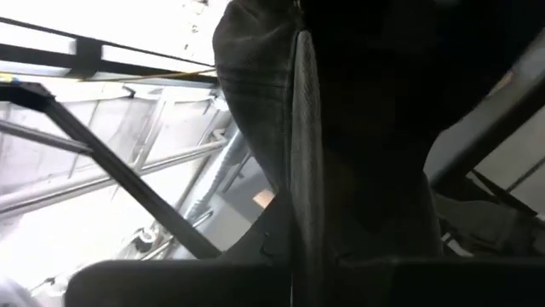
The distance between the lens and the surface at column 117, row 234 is 401.4 cm.
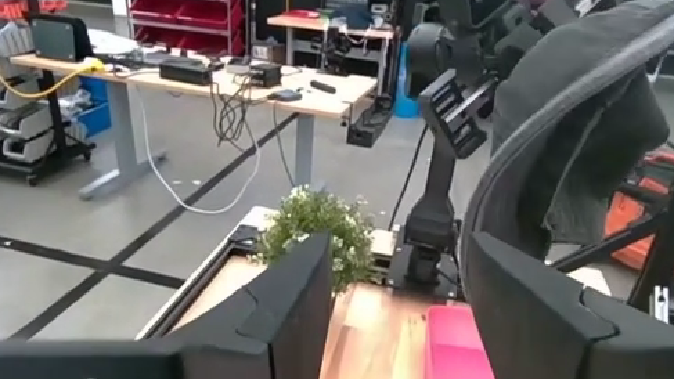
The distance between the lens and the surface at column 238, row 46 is 539.9 cm.
